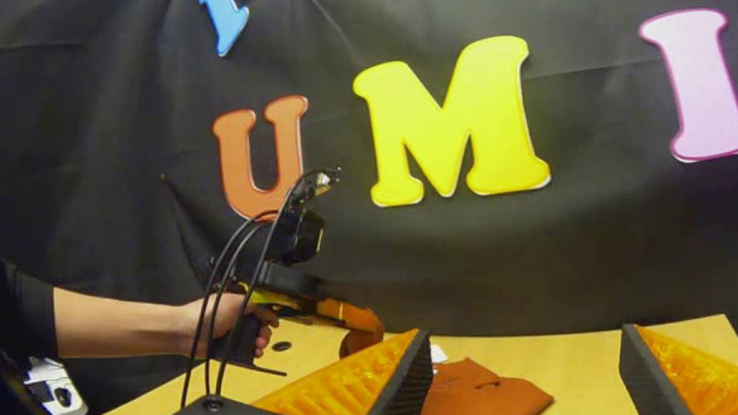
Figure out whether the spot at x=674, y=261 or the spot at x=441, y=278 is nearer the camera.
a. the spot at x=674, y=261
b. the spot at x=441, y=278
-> a. the spot at x=674, y=261
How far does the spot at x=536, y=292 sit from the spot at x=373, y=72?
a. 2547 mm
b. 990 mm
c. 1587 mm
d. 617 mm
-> d. 617 mm
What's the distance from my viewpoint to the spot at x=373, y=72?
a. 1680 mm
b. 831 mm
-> b. 831 mm
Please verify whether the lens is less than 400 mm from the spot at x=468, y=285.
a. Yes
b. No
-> b. No
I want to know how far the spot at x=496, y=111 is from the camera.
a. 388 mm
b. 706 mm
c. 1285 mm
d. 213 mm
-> b. 706 mm
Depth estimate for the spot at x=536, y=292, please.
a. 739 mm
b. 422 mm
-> a. 739 mm
